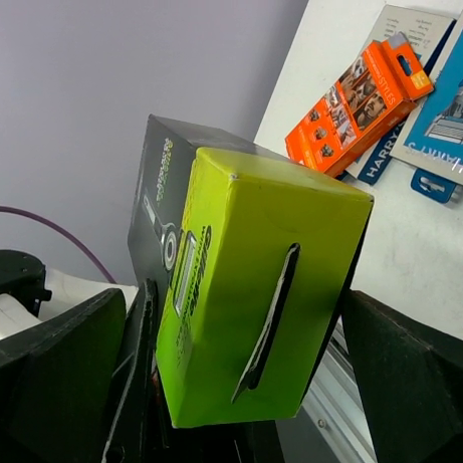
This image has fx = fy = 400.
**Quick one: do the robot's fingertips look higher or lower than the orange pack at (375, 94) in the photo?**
Lower.

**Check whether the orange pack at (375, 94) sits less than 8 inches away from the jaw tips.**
No.

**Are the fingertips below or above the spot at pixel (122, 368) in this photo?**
Above.

